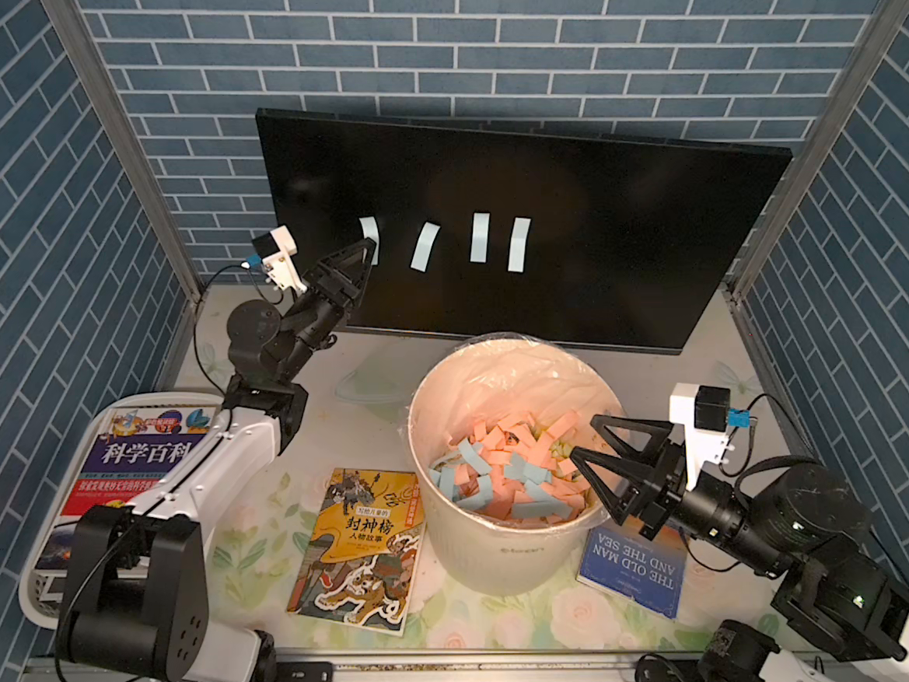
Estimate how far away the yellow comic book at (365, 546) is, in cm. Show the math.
Endpoints: (312, 535), (418, 556)
Real size ≈ 16.9 cm
Size in pixels = √((418 - 312)² + (556 - 535)²) = 108 px
Focal length ≈ 570 px
Distance from the camera = focal length · real size / size in pixels = 570 · 16.9 / 108 = 89.2 cm
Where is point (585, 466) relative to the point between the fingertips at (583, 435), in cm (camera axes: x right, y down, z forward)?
-0.6, 2.5, -3.1
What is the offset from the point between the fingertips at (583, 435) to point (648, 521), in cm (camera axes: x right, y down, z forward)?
4.6, 6.9, -5.8
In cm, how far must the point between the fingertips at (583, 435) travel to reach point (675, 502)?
11.1
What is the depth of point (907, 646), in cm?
45.7
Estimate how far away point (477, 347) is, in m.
0.750
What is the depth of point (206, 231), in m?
1.156
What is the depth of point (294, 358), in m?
0.671
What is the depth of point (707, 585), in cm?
84.4
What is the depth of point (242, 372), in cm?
62.6
